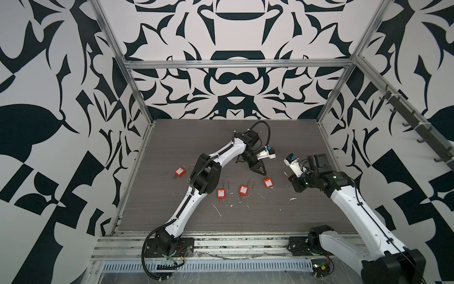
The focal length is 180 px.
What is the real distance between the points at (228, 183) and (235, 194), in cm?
7.2
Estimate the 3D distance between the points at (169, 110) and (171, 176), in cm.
49.3
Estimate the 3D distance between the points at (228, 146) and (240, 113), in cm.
57.6
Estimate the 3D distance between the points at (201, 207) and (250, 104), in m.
0.707
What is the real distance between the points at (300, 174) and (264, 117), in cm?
64.2
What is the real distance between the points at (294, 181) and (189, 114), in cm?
83.2
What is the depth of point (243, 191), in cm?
89.8
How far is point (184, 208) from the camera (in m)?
0.647
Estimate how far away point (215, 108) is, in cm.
121.1
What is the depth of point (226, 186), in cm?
93.9
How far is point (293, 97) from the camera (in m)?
1.164
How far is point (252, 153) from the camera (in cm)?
86.2
